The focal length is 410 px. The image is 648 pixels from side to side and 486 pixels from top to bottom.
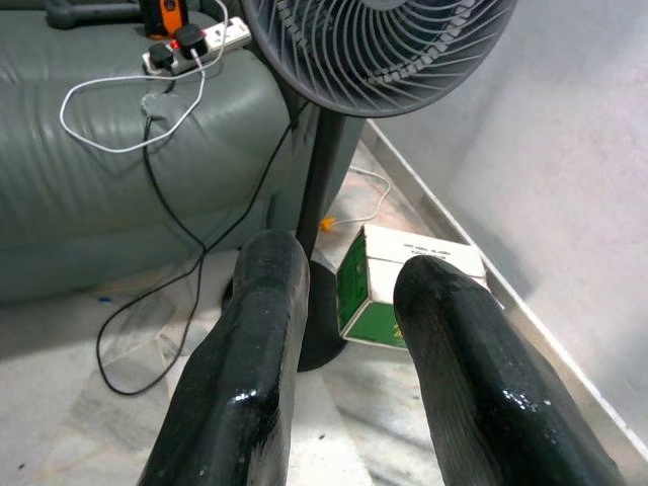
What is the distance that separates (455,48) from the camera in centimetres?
37.7

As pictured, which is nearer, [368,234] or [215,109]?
[215,109]

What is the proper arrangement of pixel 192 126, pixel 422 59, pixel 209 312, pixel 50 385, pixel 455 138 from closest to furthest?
1. pixel 422 59
2. pixel 192 126
3. pixel 50 385
4. pixel 209 312
5. pixel 455 138

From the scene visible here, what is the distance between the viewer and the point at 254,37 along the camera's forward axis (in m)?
0.37

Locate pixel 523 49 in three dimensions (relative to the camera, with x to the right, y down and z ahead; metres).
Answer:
(0.396, -0.391, 0.826)

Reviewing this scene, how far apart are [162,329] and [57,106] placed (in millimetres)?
452

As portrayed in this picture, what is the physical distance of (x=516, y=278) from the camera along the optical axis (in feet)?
3.13

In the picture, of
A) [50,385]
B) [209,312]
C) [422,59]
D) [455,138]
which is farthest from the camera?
[455,138]

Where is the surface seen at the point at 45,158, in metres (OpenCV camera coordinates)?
(-0.367, -0.110, 0.532)

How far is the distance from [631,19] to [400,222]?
0.65 meters

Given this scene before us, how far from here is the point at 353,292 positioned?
0.84m

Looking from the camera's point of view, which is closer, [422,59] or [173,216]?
[422,59]

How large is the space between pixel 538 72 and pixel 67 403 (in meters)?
1.07

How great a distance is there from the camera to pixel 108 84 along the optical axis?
2.002ft

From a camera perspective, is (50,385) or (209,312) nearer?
(50,385)

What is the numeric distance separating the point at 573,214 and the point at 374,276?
416mm

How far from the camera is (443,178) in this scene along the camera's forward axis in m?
1.09

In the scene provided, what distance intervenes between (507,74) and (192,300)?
823 mm

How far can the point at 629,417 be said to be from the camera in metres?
0.79

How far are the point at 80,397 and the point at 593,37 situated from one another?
1.10 metres

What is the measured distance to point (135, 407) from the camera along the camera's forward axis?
2.383 ft

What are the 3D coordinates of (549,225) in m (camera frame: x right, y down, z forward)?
(0.463, -0.037, 0.858)

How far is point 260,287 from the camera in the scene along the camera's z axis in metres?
0.07
